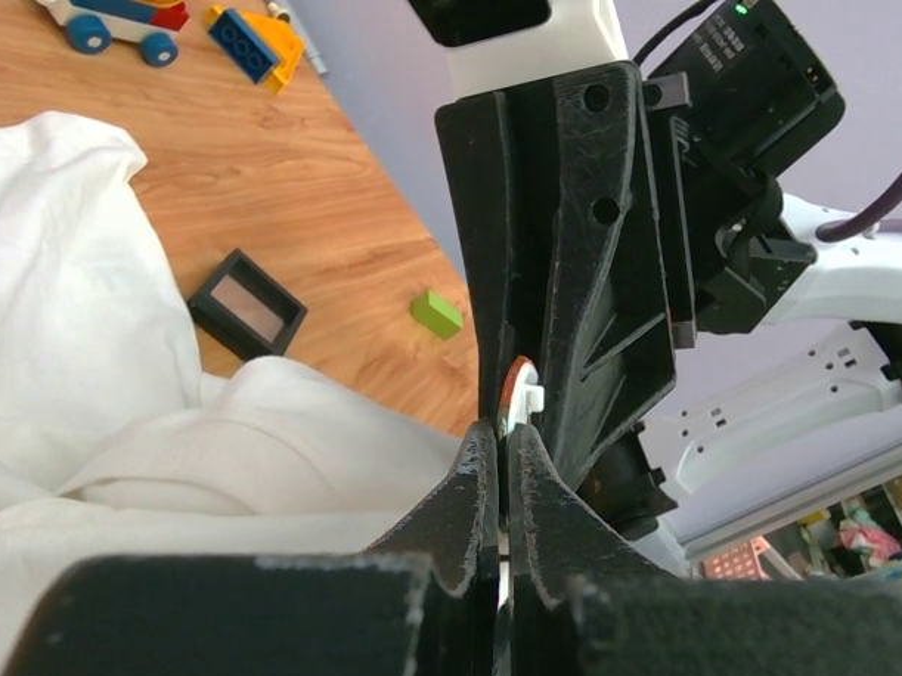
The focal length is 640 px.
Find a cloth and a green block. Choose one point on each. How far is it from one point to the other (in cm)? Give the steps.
Cloth: at (68, 450), depth ≈ 31.6 cm
Green block: at (433, 310), depth ≈ 65.6 cm
Offset across the image ≈ 17.1 cm
Depth offset = 65.6 − 31.6 = 34.0 cm
Straight-line distance = √(offset across the image² + depth offset²) = √(17.1² + 34.0²) = 38.1 cm
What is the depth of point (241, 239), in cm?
50.4
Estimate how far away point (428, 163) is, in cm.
84.0
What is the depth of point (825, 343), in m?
0.49
